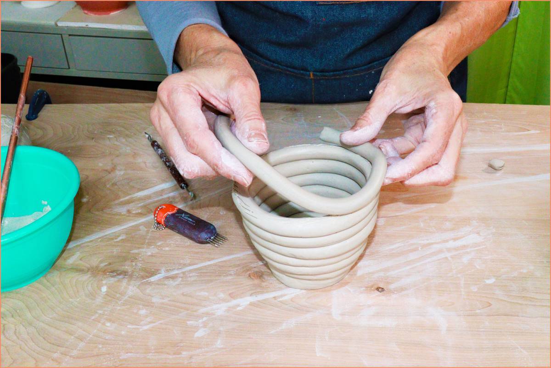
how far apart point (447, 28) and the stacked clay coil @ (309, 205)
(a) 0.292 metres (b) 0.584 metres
(a)
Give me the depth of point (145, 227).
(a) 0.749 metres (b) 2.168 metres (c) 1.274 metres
(a)
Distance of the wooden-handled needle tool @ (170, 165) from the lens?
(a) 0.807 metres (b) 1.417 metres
(a)
